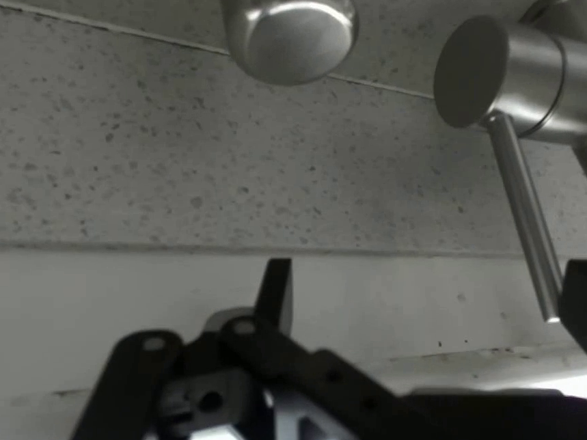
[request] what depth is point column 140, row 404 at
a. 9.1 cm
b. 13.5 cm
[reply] a
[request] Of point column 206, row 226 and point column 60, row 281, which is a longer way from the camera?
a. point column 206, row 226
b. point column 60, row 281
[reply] a
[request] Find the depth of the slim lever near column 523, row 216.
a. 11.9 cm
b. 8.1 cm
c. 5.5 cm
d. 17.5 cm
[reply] d
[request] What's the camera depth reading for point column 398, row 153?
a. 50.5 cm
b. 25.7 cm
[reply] b
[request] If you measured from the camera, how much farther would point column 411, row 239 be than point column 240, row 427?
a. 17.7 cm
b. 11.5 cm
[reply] b
